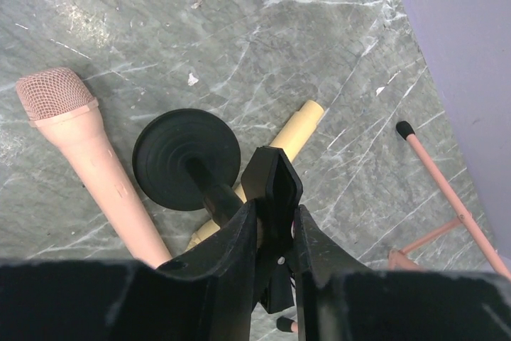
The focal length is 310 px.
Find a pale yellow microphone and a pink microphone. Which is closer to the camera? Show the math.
Pale yellow microphone: pixel (294, 135), depth ≈ 35.2 cm
Pink microphone: pixel (59, 103), depth ≈ 22.3 cm
Depths: 22.3 < 35.2
Answer: pink microphone
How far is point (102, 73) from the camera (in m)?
0.27
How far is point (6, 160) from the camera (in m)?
0.26
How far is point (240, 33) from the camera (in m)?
0.32
